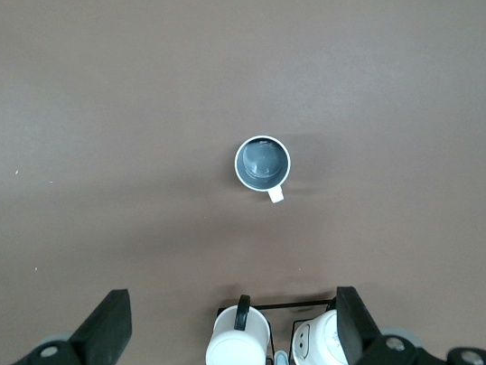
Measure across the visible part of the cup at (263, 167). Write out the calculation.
Actual size ≈ 9.1 cm
Opposite edges: (235, 161), (288, 173)
Size in pixels = √((288 - 235)² + (173 - 161)²) = 54 px
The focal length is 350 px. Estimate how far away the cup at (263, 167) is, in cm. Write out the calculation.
Depth = focal length × actual size / size in pixels = 350 × 9.1 / 54 = 59.0 cm
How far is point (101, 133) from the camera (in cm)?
61.9
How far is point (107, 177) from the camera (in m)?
0.63
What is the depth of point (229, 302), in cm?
64.5
